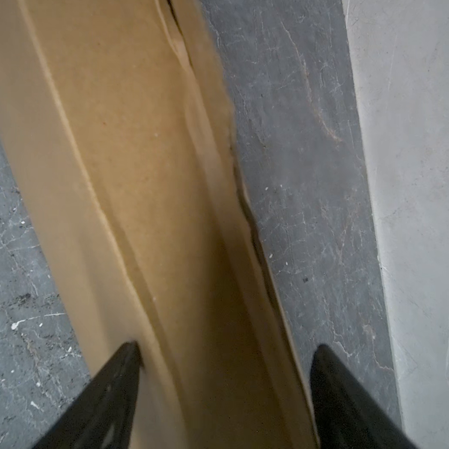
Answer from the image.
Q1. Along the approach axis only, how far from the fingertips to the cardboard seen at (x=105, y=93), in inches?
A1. 0.8

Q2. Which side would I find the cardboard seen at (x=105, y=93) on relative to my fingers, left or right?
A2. left

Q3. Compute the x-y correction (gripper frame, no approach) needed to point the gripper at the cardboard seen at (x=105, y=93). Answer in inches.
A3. left by 1.2 and up by 3.0

